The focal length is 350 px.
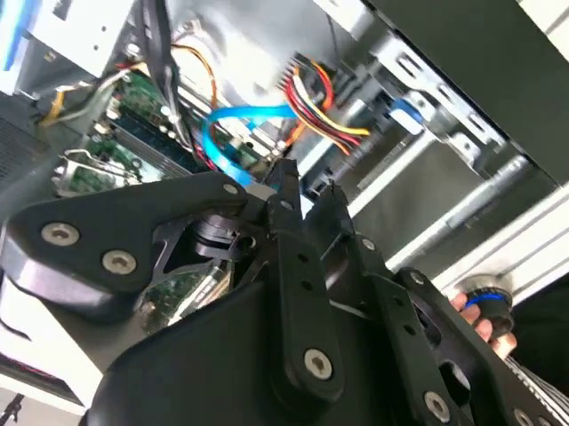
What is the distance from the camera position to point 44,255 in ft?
0.202

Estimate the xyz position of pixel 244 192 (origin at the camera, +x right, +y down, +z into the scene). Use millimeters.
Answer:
(-13, -6, 116)

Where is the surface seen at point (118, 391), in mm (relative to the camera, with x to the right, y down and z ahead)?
(-24, 26, 51)

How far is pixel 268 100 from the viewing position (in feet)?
1.095

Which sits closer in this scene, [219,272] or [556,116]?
[556,116]

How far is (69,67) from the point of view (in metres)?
0.218

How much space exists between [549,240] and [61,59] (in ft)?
1.630

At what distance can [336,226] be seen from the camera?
0.131m

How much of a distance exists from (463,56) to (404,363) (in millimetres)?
134

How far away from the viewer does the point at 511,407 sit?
78mm

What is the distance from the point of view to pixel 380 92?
186mm

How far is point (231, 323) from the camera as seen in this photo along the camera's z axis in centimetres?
7.0

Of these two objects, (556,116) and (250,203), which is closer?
(250,203)

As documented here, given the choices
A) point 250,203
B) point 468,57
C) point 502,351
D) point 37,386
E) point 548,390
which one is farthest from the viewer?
point 548,390

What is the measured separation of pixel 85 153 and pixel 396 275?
32.3 cm

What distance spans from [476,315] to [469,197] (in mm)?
280

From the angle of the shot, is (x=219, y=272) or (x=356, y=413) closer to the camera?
(x=356, y=413)

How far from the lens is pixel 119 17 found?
159 mm

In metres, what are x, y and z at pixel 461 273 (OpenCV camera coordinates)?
(0.223, 0.078, 0.436)

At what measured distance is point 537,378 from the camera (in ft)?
2.089

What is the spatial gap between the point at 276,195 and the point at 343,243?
29mm

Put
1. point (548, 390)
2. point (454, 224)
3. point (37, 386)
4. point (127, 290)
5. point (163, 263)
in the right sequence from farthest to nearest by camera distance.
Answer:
point (548, 390), point (37, 386), point (454, 224), point (163, 263), point (127, 290)

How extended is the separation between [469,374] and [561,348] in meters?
0.764
